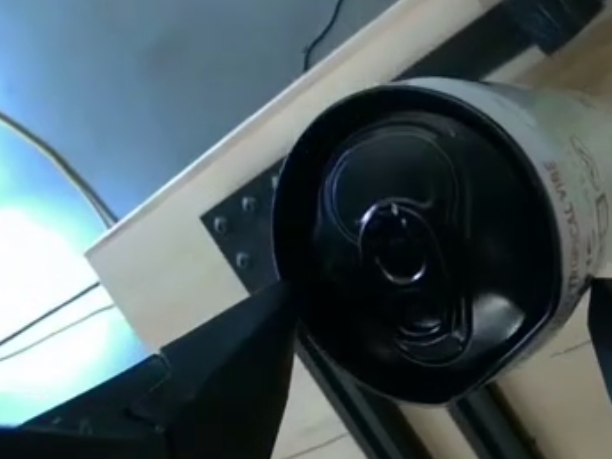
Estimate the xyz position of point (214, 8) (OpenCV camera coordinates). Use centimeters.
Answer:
(-19.3, -47.6, 126.2)

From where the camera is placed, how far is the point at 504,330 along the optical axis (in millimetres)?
94

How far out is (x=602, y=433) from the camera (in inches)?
9.91

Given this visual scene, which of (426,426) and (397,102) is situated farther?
(426,426)

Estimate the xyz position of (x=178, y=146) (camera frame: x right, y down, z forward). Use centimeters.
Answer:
(-29.4, -19.7, 141.9)

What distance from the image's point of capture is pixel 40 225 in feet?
5.670

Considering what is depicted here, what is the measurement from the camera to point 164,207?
1.069ft

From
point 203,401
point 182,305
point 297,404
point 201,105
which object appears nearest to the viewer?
point 203,401

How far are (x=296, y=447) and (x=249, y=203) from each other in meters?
0.142

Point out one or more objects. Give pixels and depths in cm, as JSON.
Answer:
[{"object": "pale can", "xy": [436, 239], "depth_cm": 9.4}]

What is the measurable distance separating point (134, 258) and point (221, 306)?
0.063 meters

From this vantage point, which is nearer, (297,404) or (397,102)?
(397,102)

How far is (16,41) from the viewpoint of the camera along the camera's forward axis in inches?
61.70

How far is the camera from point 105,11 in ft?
4.606

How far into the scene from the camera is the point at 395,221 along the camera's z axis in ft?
0.316

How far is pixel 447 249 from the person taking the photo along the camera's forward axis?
94 millimetres

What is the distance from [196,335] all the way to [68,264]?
1.755 metres

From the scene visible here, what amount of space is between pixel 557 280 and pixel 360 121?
0.043 meters
